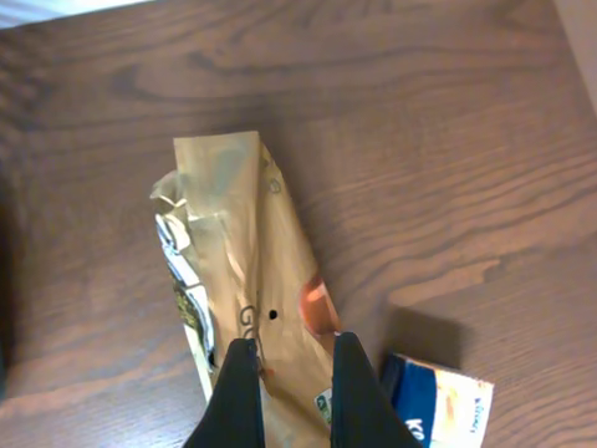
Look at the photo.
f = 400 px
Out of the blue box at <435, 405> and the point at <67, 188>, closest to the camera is the blue box at <435, 405>.
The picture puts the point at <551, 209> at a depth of 40.2 centimetres.
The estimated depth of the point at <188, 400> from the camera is 34.6 centimetres.
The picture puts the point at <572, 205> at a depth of 40.5 centimetres.
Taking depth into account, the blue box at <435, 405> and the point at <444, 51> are 33.5 centimetres apart.
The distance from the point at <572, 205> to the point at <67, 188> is 48.5 centimetres.
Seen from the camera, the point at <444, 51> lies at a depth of 41.4 centimetres.
